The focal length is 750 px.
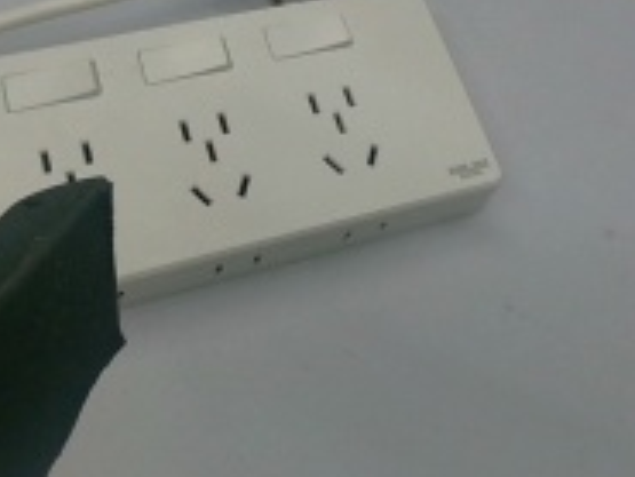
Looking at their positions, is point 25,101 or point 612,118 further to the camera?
point 612,118

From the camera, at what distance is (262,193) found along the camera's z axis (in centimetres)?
23.6

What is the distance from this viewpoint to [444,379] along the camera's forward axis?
24.9 centimetres

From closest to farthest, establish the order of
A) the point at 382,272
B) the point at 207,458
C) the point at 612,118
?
1. the point at 207,458
2. the point at 382,272
3. the point at 612,118

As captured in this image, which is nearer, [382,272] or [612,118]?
[382,272]

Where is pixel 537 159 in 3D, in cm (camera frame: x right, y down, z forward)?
(8.4, -3.0, 28.2)

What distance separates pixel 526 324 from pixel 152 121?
14.3 centimetres

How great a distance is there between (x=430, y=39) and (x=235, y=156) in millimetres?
85

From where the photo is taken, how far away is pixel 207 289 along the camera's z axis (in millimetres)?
248

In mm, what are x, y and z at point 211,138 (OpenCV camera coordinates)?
(-34, -32, 239)

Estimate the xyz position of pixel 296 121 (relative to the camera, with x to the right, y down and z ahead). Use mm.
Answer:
(-7, -39, 245)

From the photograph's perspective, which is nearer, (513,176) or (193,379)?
(193,379)

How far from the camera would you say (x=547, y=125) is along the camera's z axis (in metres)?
0.288

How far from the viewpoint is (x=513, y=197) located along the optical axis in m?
0.275

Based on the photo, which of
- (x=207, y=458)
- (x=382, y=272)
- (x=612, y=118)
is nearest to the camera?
(x=207, y=458)

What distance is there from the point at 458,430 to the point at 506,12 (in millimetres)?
170

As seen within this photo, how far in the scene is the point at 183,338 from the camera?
0.242 m

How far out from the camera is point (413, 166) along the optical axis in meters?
0.246

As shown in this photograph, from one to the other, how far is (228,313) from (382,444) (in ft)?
0.209

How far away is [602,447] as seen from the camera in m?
0.248

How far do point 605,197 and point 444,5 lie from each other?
0.331ft

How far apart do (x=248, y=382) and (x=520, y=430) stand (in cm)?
8.9

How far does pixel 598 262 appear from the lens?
0.888 ft
